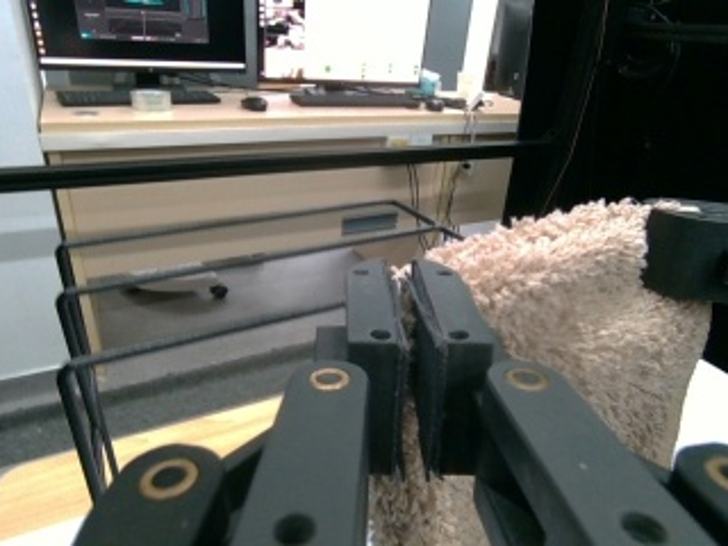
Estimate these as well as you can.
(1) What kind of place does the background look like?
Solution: An office or lab
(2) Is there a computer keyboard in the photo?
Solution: Yes, on the desk
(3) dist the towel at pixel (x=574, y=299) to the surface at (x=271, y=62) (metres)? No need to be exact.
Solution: 1.7 metres
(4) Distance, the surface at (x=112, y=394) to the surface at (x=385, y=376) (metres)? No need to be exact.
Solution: 1.5 metres
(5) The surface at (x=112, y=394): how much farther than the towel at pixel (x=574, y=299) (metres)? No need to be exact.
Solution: 1.2 metres
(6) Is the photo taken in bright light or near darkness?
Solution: Bright light
